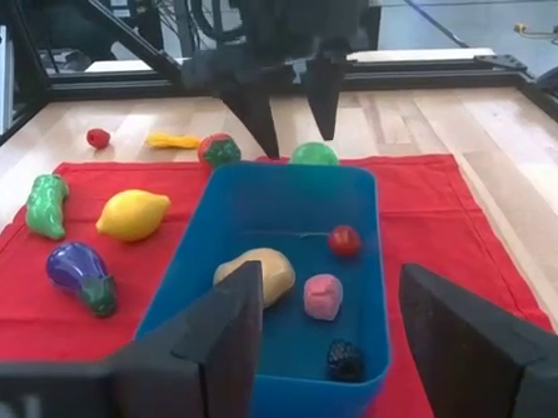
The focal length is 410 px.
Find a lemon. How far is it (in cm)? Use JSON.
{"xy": [133, 213], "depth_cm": 33.8}
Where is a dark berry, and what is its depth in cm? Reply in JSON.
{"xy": [344, 358], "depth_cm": 24.4}
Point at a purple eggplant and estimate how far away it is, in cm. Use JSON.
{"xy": [80, 275], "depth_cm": 29.3}
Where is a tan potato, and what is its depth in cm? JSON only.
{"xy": [277, 268], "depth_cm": 28.0}
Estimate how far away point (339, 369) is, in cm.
24.4
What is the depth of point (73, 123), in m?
0.549
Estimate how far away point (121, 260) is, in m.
0.336
